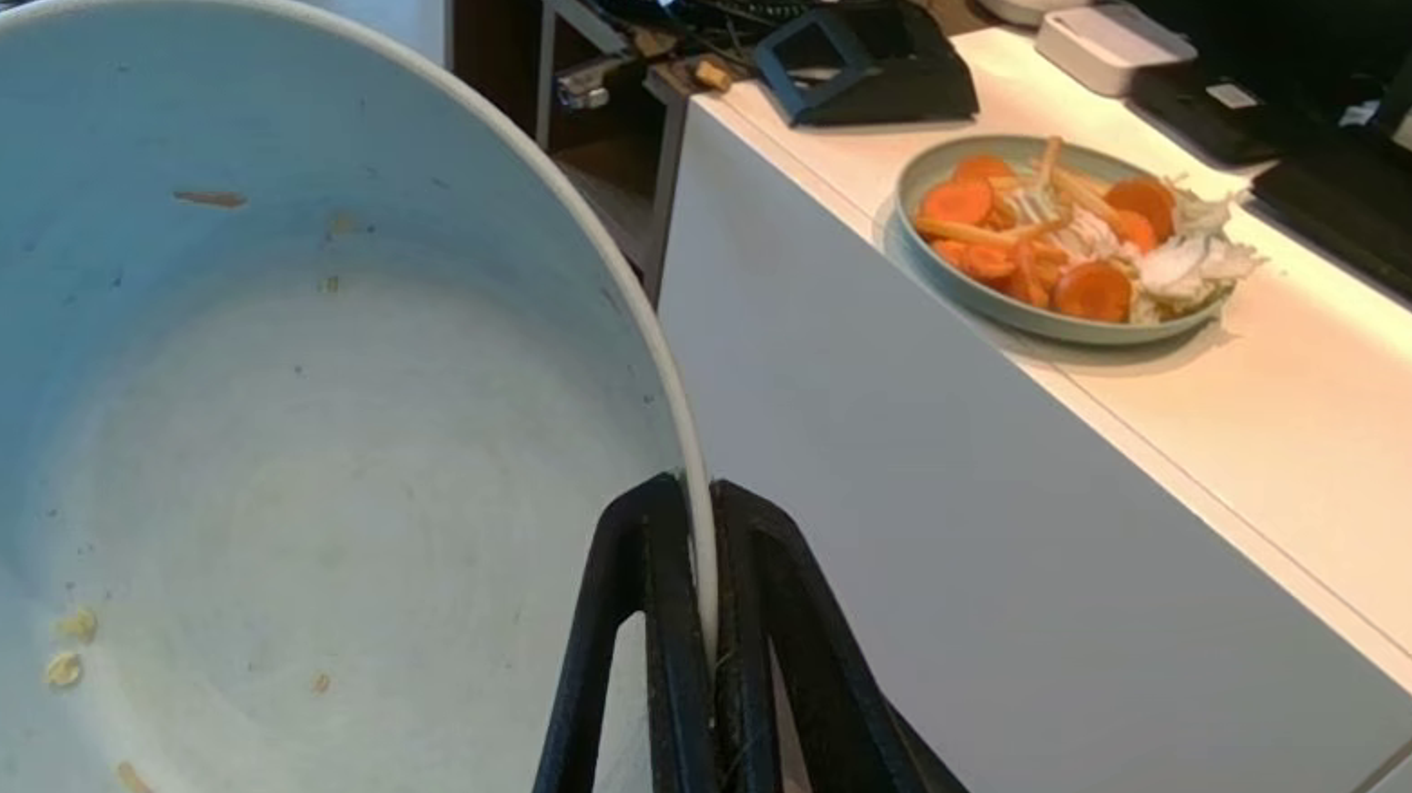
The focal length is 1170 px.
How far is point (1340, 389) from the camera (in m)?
0.641
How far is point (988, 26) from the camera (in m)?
0.921
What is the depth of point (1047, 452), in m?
0.635
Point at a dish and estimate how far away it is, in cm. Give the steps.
Location: (1132, 270)
Opposite edges: (899, 191), (1229, 292)
Apparent size = sqrt((1229 - 899)^2 + (292 - 191)^2) = 345 px
True size ≈ 19.6 cm
Distance from the camera = focal length * true size / apparent size = 1170 * 19.6 / 345 = 66.5 cm
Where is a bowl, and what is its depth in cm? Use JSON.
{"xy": [931, 167], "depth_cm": 71.9}
